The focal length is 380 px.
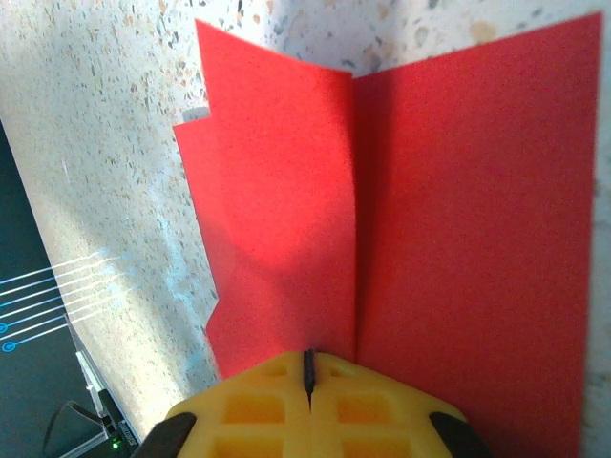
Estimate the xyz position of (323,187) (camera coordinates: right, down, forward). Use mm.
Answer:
(3, -9, 71)

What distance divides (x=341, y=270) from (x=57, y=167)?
29.4cm

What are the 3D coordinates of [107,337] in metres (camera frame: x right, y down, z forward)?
(-0.189, 0.099, 0.352)

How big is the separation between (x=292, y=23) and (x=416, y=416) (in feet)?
0.233

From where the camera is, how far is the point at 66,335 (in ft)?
2.145

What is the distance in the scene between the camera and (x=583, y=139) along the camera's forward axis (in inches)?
1.60

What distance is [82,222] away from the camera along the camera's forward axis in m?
0.273

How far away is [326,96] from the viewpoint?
0.204 feet

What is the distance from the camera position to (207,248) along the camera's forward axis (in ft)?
0.395

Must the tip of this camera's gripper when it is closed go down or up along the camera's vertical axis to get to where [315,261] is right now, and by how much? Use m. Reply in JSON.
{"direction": "up", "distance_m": 0.028}

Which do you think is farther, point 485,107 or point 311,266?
point 311,266

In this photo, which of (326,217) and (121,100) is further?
(121,100)

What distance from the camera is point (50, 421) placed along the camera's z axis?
65.1cm

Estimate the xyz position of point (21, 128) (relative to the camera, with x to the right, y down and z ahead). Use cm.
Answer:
(-28.4, -10.4, 36.8)

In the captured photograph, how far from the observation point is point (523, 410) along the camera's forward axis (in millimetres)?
55

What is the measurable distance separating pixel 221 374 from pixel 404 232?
10.9 cm

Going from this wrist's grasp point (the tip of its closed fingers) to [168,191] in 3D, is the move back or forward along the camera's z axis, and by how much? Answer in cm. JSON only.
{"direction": "forward", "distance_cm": 4.0}

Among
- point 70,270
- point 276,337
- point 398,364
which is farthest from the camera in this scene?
point 70,270

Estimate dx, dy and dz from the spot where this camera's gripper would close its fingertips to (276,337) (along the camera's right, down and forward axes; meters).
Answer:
(-0.010, -0.006, 0.009)

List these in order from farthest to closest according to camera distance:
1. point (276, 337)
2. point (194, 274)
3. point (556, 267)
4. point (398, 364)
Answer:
1. point (194, 274)
2. point (276, 337)
3. point (398, 364)
4. point (556, 267)

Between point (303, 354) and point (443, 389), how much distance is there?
0.033m

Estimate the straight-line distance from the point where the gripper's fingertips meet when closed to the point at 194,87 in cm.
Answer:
8.0

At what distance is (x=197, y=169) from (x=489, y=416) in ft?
0.304

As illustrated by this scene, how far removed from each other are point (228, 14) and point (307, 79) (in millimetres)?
31

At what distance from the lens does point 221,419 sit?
6.1cm

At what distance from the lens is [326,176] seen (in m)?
0.069

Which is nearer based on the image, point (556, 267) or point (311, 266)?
point (556, 267)
